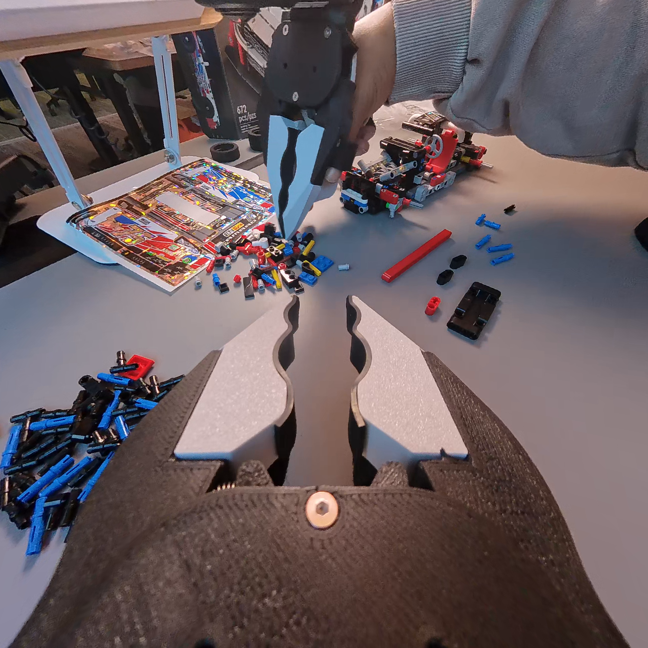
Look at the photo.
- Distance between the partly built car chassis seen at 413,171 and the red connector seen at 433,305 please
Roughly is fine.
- Around 0.20 metres.
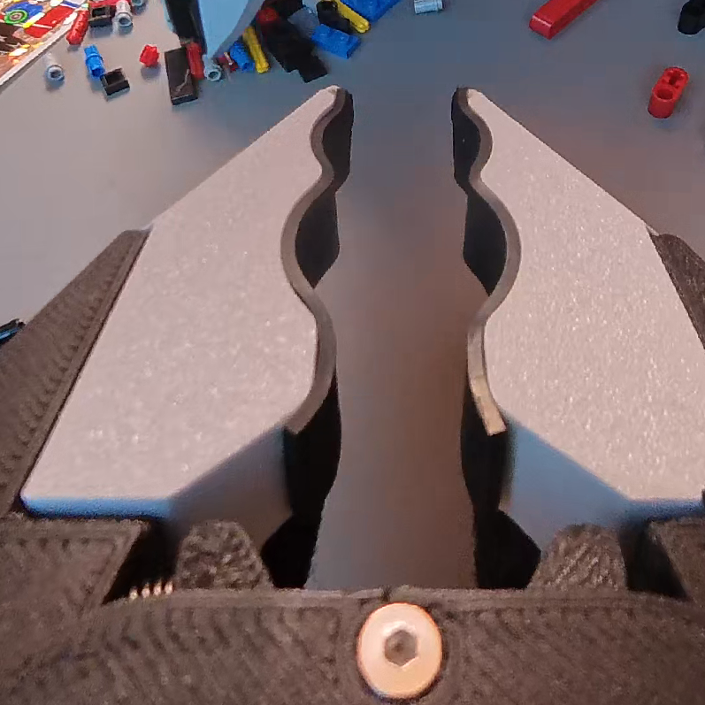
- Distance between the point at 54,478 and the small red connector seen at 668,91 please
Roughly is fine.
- Around 0.19 metres.
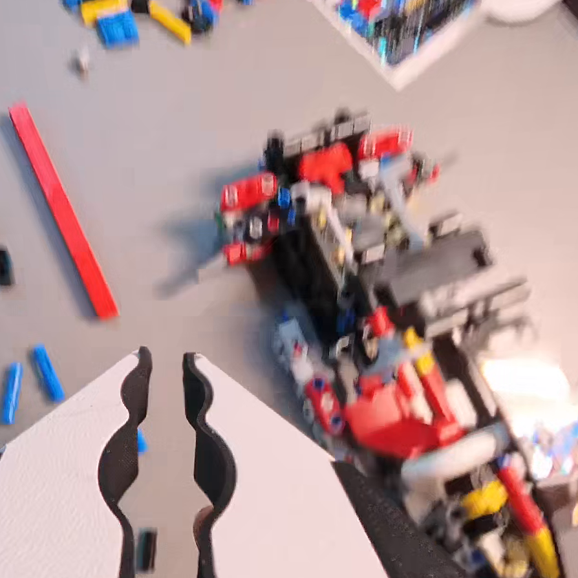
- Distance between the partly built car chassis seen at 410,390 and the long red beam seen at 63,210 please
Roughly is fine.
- Around 0.16 metres.
